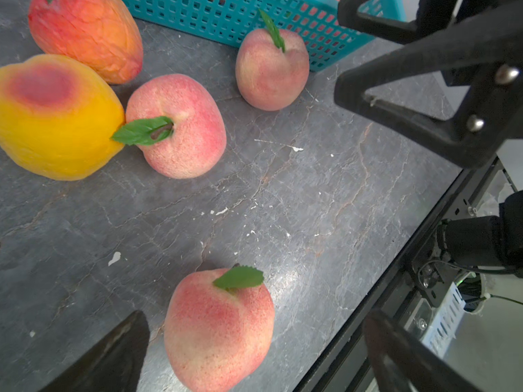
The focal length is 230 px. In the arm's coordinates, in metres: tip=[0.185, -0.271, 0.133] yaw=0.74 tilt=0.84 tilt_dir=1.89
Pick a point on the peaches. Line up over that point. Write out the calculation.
Peaches: pixel (178, 125)
Spot straight below the gripper: (218, 298)
Offset right in the picture ≈ -0.033 m
Offset up in the picture ≈ 0.113 m
Picture right, in the arm's axes = (cos(yaw), sin(yaw)) = (cos(0.74), sin(0.74)) = (0.738, 0.674)
Picture up, in the arm's axes = (-sin(yaw), cos(yaw)) = (-0.674, 0.738)
Move = offset right × picture right + offset up × picture up = -0.033 × (0.738, 0.674) + 0.113 × (-0.674, 0.738) = (-0.101, 0.061) m
Goal = tip + move = (0.185, -0.271) + (-0.101, 0.061) = (0.084, -0.210) m
Length of the move = √((-0.101)² + 0.061²) = 0.118 m
Lined up before the move (within 0.02 m)? 0.118 ≥ 0.02, so no
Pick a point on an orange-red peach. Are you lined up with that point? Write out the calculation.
Orange-red peach: pixel (86, 29)
Spot straight below the gripper: (218, 298)
Offset right in the picture ≈ -0.100 m
Offset up in the picture ≈ 0.170 m
Picture right, in the arm's axes = (cos(yaw), sin(yaw)) = (cos(0.74), sin(0.74)) = (0.738, 0.674)
Picture up, in the arm's axes = (-sin(yaw), cos(yaw)) = (-0.674, 0.738)
Move = offset right × picture right + offset up × picture up = -0.100 × (0.738, 0.674) + 0.170 × (-0.674, 0.738) = (-0.188, 0.058) m
Goal = tip + move = (0.185, -0.271) + (-0.188, 0.058) = (-0.003, -0.213) m
Length of the move = √((-0.188)² + 0.058²) = 0.197 m
Lined up (within 0.02 m)? 0.197 ≥ 0.02, so no
